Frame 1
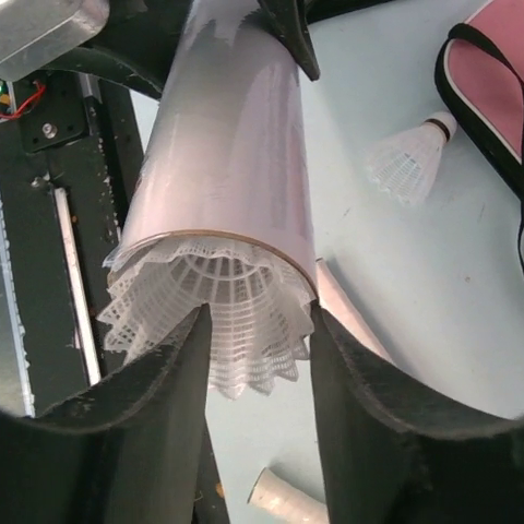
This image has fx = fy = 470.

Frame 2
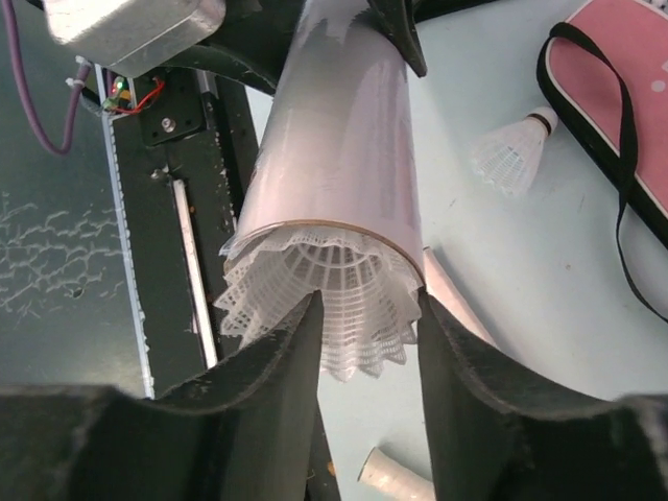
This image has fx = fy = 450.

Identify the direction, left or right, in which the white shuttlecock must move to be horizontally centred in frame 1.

left

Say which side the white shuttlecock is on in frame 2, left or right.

right

